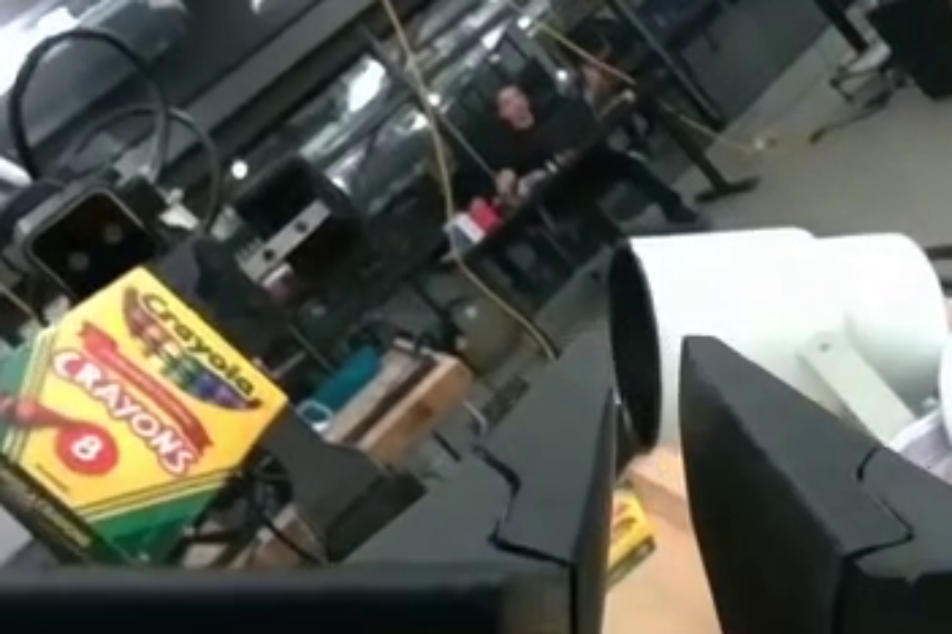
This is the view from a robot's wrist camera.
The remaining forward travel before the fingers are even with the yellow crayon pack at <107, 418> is 0.134m.
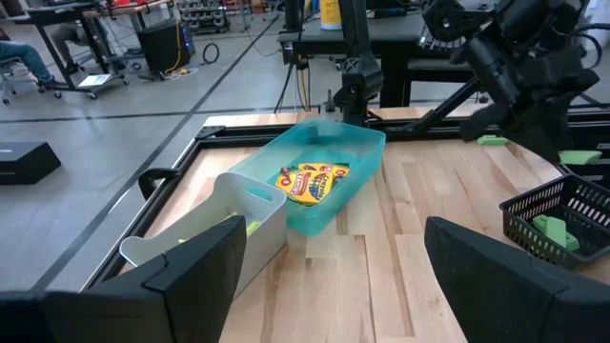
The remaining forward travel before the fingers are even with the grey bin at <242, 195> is 0.367m.
